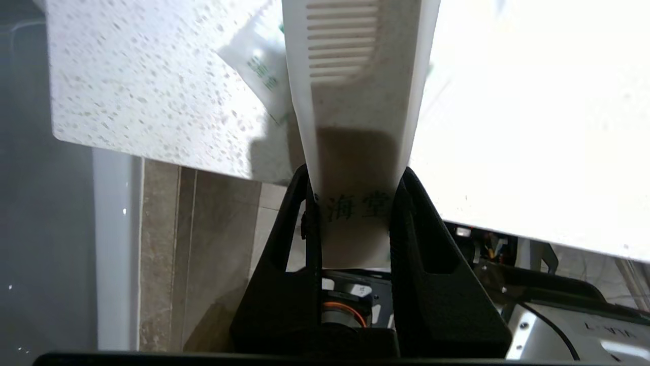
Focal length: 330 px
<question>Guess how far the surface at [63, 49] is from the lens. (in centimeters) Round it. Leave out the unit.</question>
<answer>25</answer>
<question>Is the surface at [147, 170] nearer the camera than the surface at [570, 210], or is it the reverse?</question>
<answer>surface at [570, 210]</answer>
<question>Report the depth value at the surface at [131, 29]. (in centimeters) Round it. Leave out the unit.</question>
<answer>24</answer>
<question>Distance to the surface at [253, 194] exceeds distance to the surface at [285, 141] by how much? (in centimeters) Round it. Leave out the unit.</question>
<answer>87</answer>
